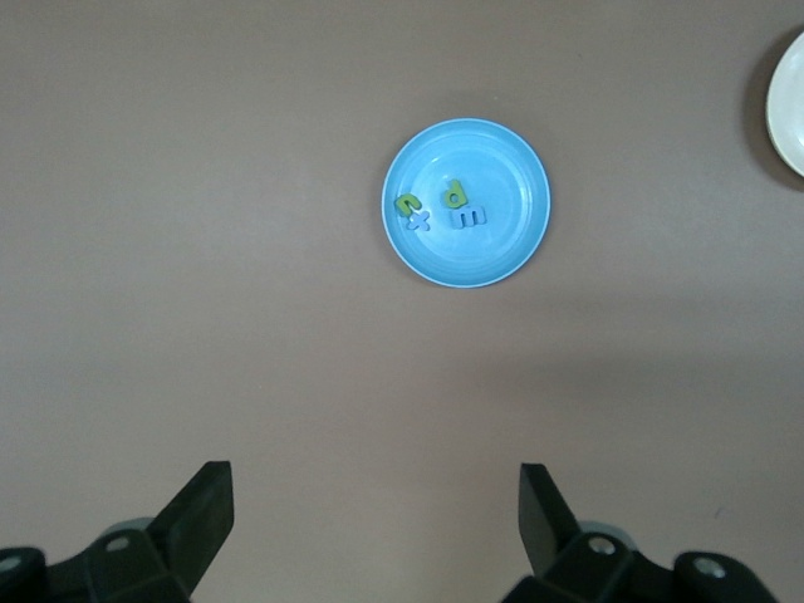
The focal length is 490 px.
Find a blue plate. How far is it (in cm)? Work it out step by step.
Pixel: (467, 189)
Opposite edges: (466, 118), (466, 287)
Apparent span = 287 - 118 = 169 px
Real span ≈ 19.9 cm
Depth = focal length * real span / apparent span = 490 * 19.9 / 169 = 57.7 cm
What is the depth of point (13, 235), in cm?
64.2
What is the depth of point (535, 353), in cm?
61.8
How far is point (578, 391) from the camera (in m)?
0.620
